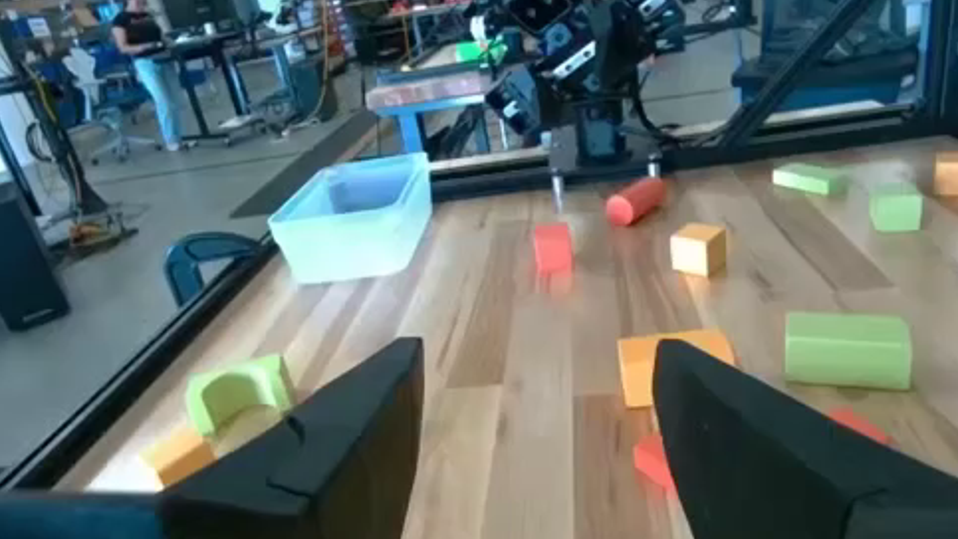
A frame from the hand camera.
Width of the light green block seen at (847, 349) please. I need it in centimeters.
4
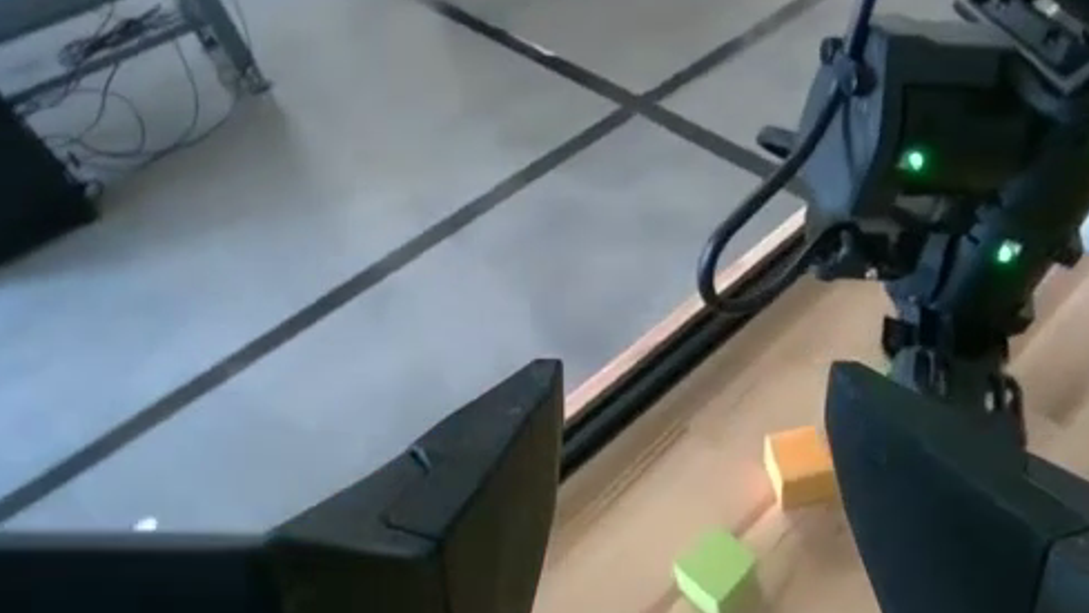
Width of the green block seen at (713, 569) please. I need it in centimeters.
4
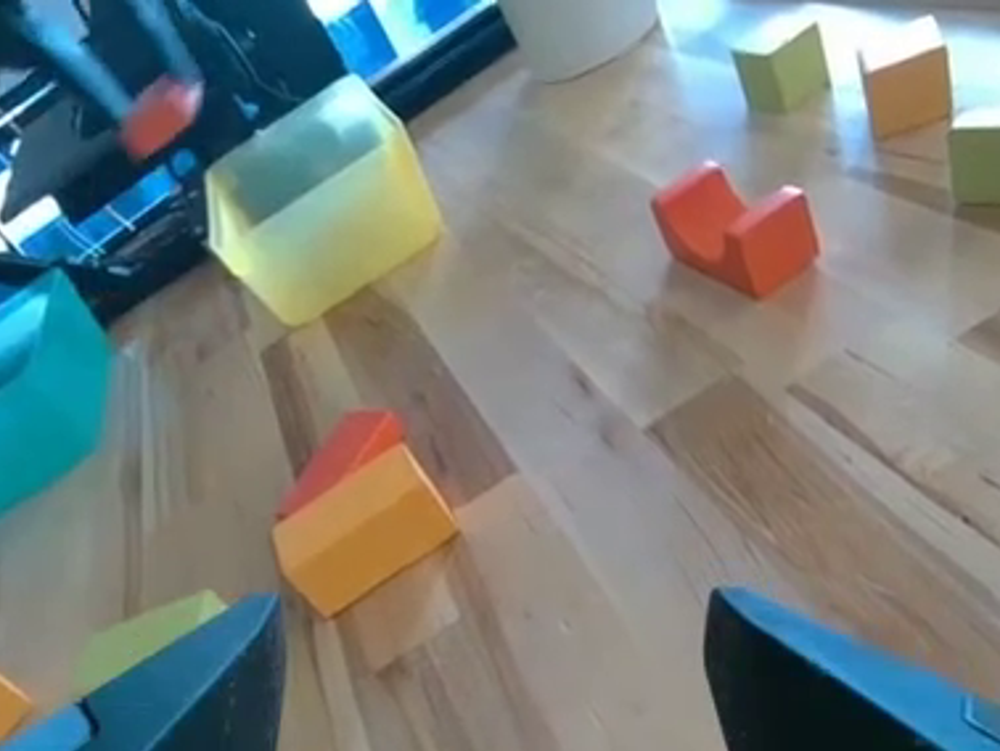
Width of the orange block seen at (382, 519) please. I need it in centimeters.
4
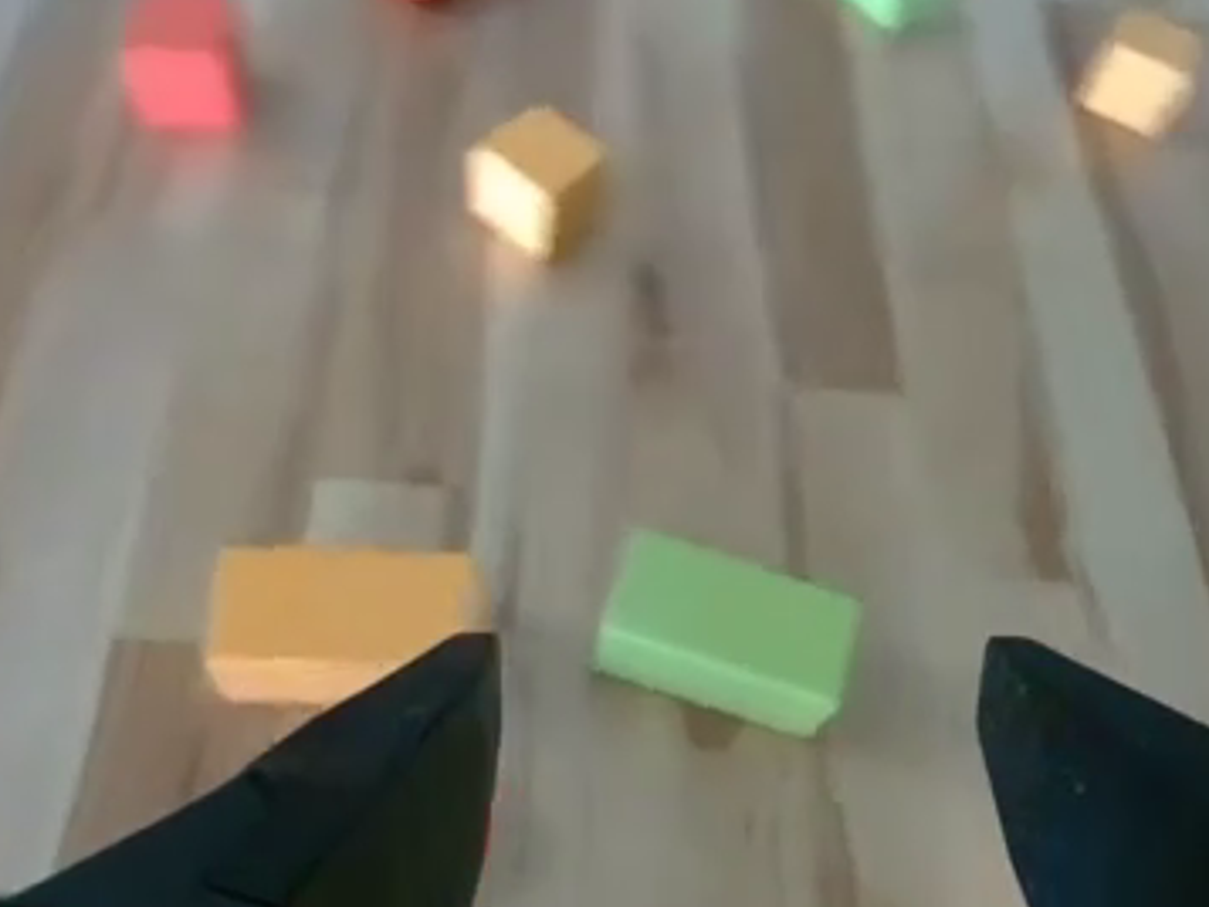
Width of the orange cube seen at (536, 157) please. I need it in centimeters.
4
